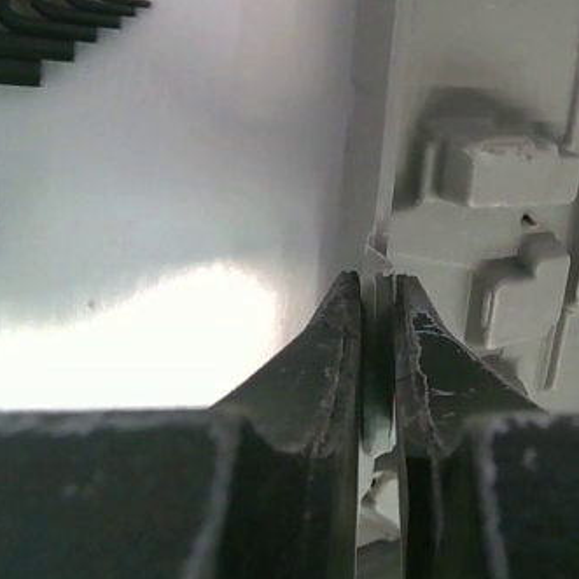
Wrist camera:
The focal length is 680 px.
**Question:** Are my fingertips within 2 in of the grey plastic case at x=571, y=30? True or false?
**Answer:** false

